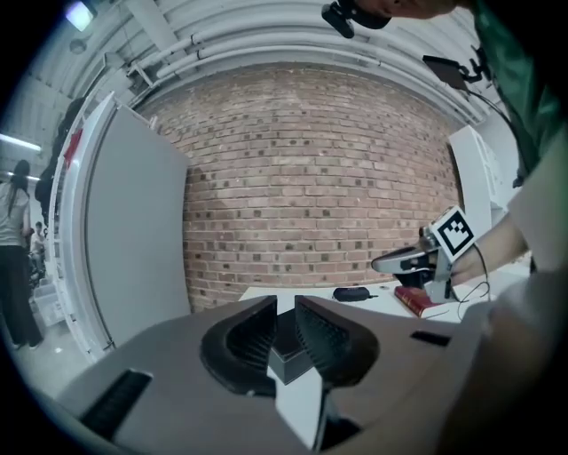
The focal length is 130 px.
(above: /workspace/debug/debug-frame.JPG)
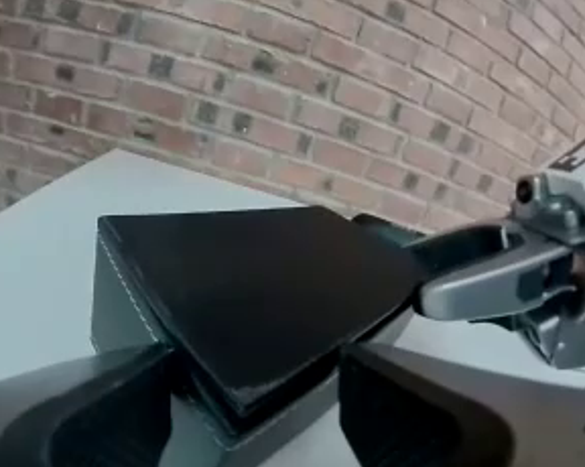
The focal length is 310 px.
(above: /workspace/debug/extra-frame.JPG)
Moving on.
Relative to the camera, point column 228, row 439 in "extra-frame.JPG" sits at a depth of 9 cm.
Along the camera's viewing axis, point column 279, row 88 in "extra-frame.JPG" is 51 cm out.
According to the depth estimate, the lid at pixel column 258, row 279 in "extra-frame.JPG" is 15 cm from the camera.
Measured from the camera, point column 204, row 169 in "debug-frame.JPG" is 72 cm away.
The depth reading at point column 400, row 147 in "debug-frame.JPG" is 68 cm.
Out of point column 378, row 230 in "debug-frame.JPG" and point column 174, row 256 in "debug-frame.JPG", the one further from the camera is point column 378, row 230 in "debug-frame.JPG".
